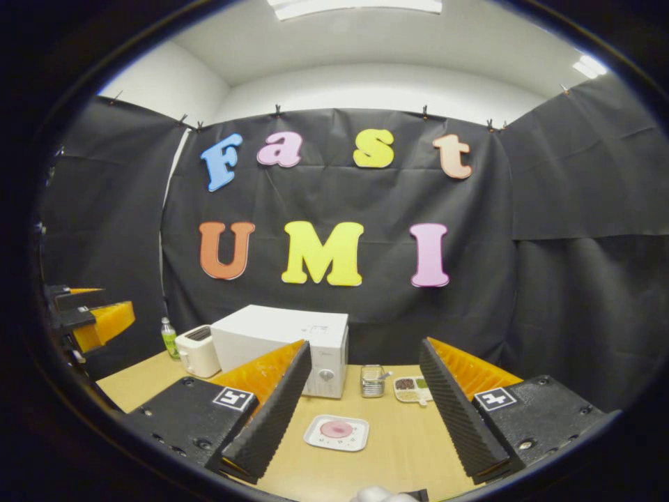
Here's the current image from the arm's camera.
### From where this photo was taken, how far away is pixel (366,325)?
Approx. 89.6 centimeters

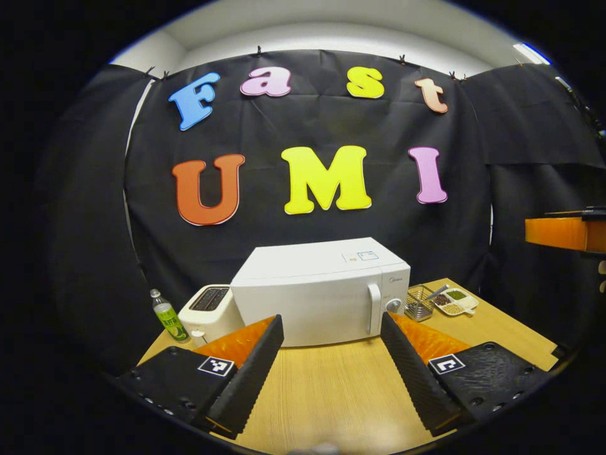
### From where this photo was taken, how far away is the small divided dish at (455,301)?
Approx. 48.0 centimeters

